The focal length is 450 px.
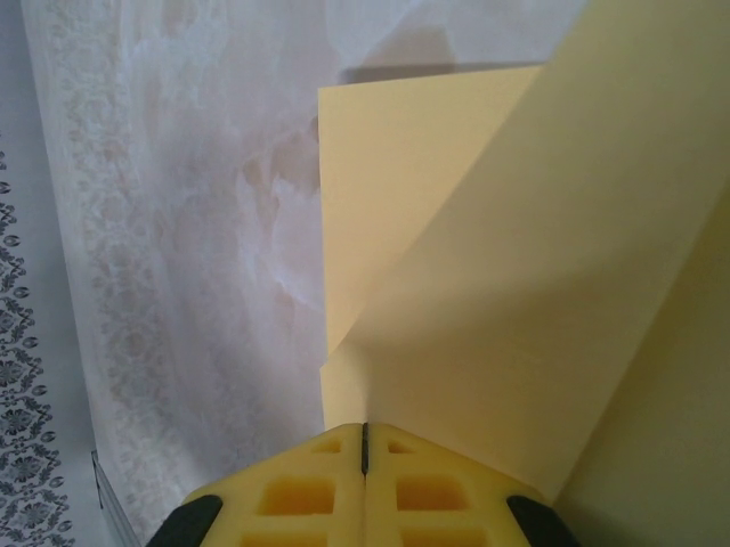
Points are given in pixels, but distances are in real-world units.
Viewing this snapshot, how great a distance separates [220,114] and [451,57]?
88 millimetres

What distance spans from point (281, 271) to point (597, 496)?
8.6 cm

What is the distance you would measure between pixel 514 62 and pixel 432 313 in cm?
4.2

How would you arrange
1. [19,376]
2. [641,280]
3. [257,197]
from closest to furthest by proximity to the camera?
[641,280] → [257,197] → [19,376]

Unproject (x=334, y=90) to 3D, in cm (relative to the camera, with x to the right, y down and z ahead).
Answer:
(-0.6, -3.7, 8.9)

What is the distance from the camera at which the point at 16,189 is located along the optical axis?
49.4cm

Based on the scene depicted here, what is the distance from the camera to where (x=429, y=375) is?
8.3 centimetres

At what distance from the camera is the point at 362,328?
0.096 metres

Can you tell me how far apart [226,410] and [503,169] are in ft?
0.467

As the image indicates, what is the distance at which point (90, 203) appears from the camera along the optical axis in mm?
319

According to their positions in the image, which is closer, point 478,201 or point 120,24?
point 478,201

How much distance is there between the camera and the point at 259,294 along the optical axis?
13.3 cm

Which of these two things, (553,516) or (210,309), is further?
(210,309)

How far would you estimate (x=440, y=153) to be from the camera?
0.072 m

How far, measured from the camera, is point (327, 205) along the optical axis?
0.097 metres

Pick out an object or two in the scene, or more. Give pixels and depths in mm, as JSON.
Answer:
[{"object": "paper", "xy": [513, 284], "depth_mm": 67}]

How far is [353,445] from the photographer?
79 mm

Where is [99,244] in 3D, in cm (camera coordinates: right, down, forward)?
(-18.8, -2.4, 31.5)
